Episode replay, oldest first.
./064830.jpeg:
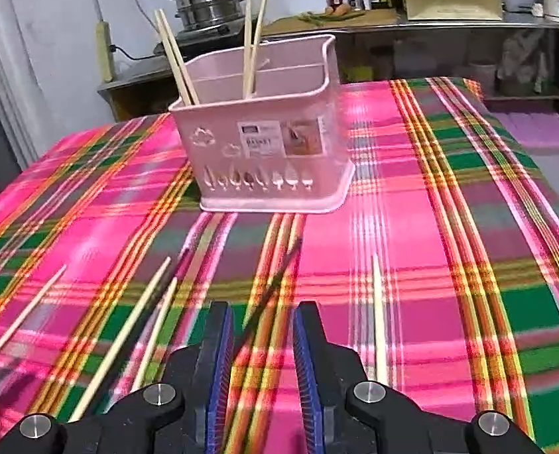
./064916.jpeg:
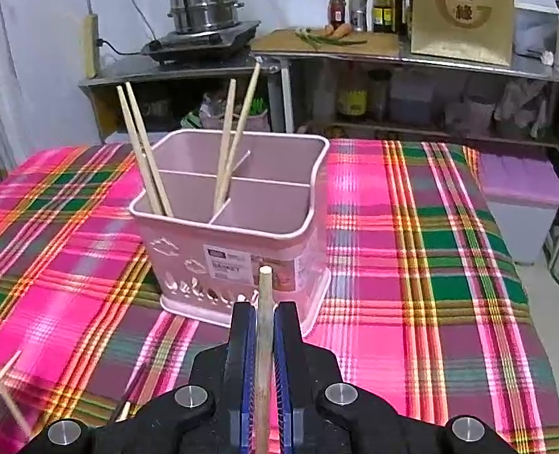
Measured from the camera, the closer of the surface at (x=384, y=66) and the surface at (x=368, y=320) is the surface at (x=368, y=320).
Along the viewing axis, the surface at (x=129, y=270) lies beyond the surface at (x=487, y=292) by 7.1 centimetres.
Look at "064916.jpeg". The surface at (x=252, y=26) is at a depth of 132.6 centimetres.
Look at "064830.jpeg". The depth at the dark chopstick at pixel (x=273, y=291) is 28.7 centimetres.
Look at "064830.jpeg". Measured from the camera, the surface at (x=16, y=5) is 96.1 centimetres away.
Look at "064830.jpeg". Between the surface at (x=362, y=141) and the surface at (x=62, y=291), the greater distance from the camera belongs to the surface at (x=362, y=141).
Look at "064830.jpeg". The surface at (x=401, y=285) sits 26.8 centimetres from the camera.
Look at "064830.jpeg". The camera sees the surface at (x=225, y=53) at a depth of 39.6 centimetres.
